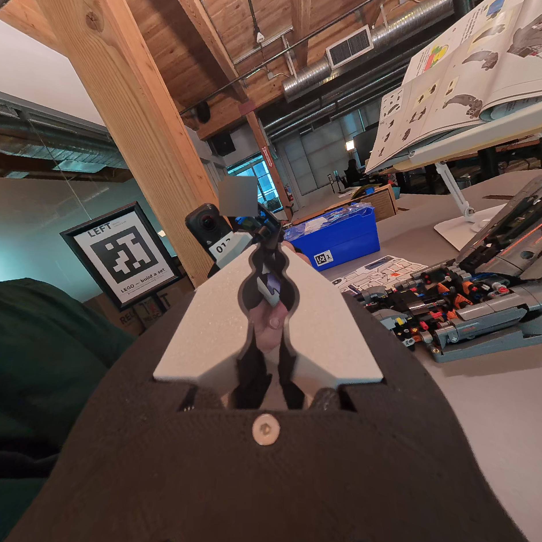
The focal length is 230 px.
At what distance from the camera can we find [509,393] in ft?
0.600

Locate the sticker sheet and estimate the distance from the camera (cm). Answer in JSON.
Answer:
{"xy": [378, 271], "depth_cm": 45.9}

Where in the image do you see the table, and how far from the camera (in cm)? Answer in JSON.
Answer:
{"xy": [488, 407], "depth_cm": 17.9}

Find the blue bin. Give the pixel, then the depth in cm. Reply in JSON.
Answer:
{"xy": [336, 238], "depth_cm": 54.1}

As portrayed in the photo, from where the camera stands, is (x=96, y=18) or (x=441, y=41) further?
(x=96, y=18)

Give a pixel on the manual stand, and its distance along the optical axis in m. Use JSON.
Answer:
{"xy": [459, 199], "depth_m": 0.474}

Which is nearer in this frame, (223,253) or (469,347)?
(223,253)

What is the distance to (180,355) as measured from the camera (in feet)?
0.226

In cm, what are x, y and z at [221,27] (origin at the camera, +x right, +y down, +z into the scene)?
(-68.5, -335.0, 316.6)

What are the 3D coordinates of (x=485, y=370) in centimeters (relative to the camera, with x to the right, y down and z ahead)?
(18.8, 8.7, 20.5)

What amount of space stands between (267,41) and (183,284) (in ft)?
13.469

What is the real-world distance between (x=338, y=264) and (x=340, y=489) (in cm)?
55.4

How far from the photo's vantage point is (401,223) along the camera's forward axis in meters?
0.669

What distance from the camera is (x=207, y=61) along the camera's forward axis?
11.887 ft

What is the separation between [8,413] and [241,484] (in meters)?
0.327

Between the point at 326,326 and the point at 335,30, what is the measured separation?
6.015 meters

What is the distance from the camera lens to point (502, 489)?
0.140 meters

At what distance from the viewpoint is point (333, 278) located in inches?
20.13

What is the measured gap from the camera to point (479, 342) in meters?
0.217

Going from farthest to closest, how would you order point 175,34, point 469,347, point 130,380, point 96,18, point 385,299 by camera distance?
1. point 175,34
2. point 96,18
3. point 385,299
4. point 469,347
5. point 130,380

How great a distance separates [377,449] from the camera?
4.7 cm

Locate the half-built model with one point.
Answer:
[459, 294]
